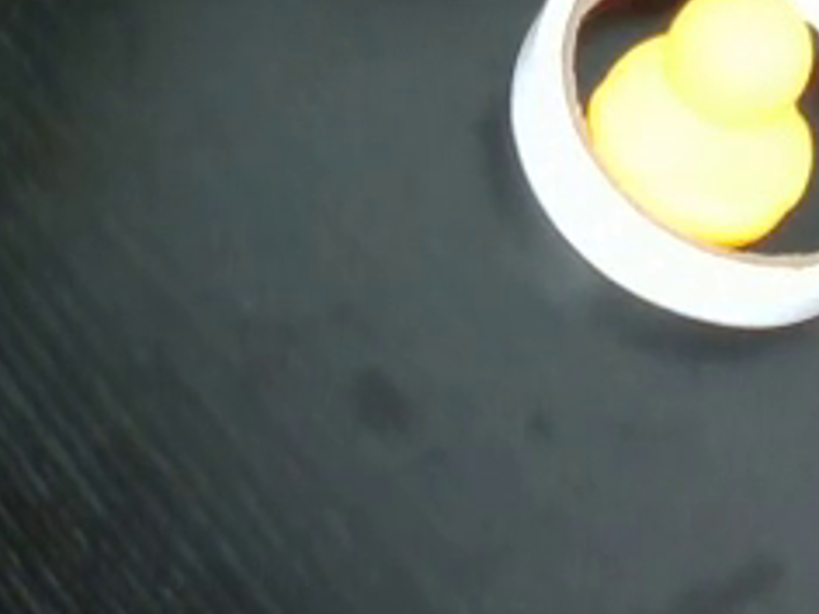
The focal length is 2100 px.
Question: If the image were rotated a full 360 degrees, which side would the yellow duck be on, left or right?
Answer: right

Question: Would turning the camera left swing it away from or toward the yellow duck?
Answer: away from

